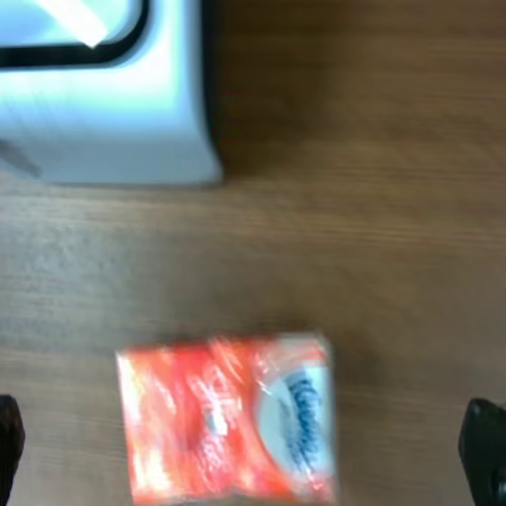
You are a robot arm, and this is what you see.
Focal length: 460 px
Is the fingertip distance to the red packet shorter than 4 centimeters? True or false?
False
